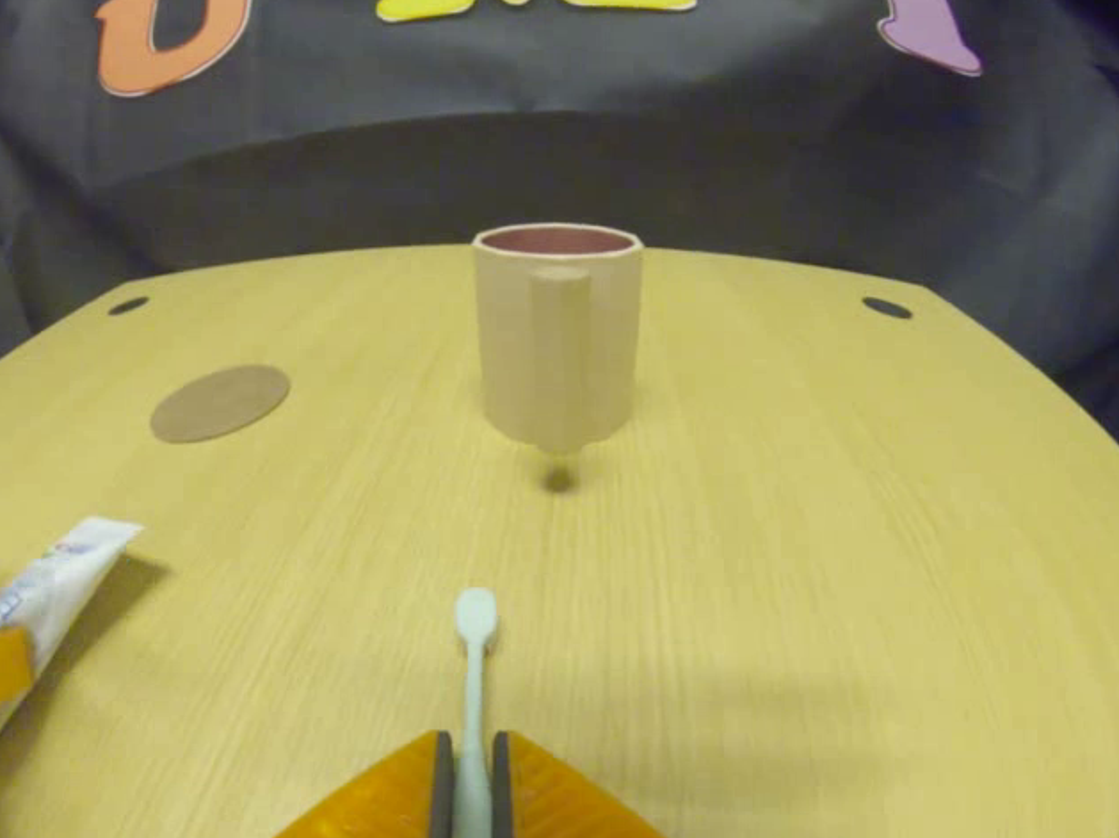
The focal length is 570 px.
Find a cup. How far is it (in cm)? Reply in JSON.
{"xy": [555, 338], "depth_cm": 20.2}
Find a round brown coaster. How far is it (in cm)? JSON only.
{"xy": [221, 404], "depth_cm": 33.0}
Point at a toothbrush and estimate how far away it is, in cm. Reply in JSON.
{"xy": [475, 684], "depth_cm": 16.4}
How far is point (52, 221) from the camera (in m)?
0.60
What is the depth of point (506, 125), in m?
0.47
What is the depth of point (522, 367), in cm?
23.5
